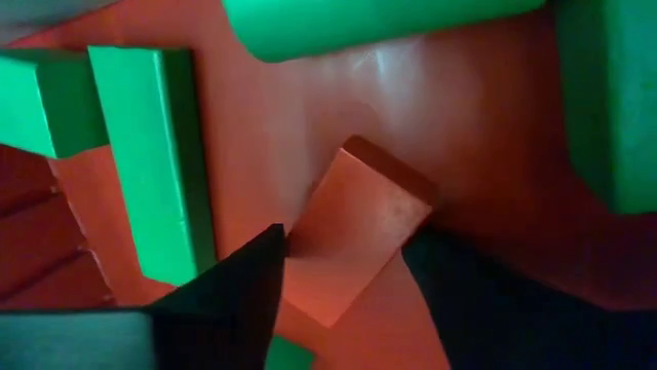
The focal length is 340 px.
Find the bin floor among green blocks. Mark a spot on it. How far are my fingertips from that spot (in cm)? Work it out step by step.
Where the fingertips would meet: at (359, 241), depth ≈ 10.9 cm
Bin floor among green blocks: at (154, 163), depth ≈ 11.5 cm
Ahead = object depth - fingertip depth = 11.5 - 10.9 = 0.6 cm
Right of the fingertips ≈ -7.0 cm
Down from the fingertips ≈ -2.6 cm
Straight-line distance = √(ahead² + right² + down²) = √(0.6² + (-7.0)² + (-2.6)²) = 7.5 cm
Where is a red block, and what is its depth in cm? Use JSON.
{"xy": [353, 236], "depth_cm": 10.0}
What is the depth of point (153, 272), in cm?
13.8
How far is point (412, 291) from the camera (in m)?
0.117
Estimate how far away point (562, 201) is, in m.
0.090
